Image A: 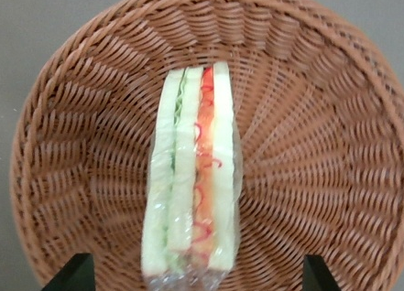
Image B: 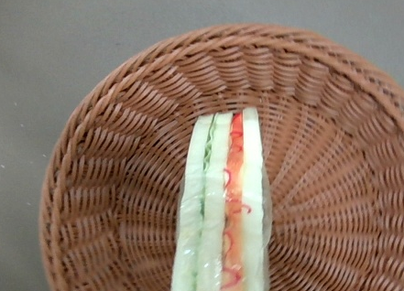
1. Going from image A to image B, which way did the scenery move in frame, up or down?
down
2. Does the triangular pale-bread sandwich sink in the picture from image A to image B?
yes
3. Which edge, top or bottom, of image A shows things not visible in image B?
bottom
